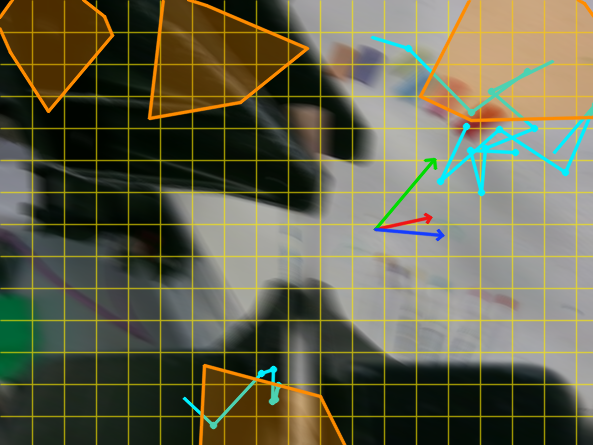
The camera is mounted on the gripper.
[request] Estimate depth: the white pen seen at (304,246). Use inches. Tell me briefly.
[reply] Roughly 5.2 inches.
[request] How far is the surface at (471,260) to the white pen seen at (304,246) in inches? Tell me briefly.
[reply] Approximately 7.9 inches.
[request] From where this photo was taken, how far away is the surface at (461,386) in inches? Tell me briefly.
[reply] Close to 1.4 inches.
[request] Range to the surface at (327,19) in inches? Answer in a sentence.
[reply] It's roughly 14.7 inches from the lens.
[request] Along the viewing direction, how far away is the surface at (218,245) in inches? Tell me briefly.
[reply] About 17.4 inches from the camera.
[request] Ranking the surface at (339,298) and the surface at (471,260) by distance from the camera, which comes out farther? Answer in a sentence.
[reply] The surface at (339,298) is further.
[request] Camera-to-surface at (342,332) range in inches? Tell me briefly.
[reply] Looks like 3.7 inches.
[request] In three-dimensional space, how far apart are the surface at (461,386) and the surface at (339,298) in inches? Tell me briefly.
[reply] Close to 12.3 inches.
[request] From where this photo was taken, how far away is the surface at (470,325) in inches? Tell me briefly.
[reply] Approximately 10.8 inches.
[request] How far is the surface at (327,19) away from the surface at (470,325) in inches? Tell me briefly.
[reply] ~12.7 inches
